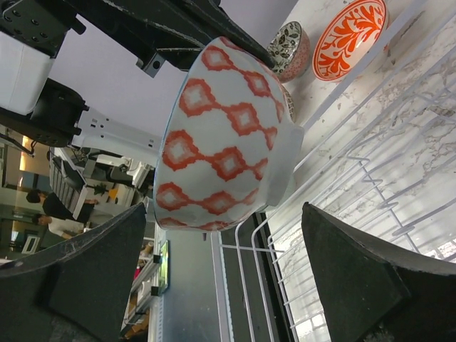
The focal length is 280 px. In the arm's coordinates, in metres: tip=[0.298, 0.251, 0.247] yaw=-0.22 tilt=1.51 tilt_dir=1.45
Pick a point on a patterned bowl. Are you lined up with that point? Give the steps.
Patterned bowl: at (230, 147)
Where the gripper would land if it went straight down: (439, 269)
Error right in the image ≈ 0.038 m, ignoring height (the point only appears left of the landing spot because of the viewpoint)
Error up in the image ≈ 0.009 m
Image right, in the arm's axes = (cos(yaw), sin(yaw)) = (cos(-0.22), sin(-0.22)) = (0.976, -0.218)
Image up, in the arm's axes = (-sin(yaw), cos(yaw)) = (0.218, 0.976)
Move = error right * image right + error up * image up = 0.038 * (0.976, -0.218) + 0.009 * (0.218, 0.976) = (0.039, 0.000) m
Goal = tip + move = (0.298, 0.251) + (0.039, 0.000) = (0.337, 0.251) m
Length of the move = sqrt(0.039^2 + 0.000^2) = 0.039 m
Lined up (within 0.02 m)? 0.039 >= 0.02, so no
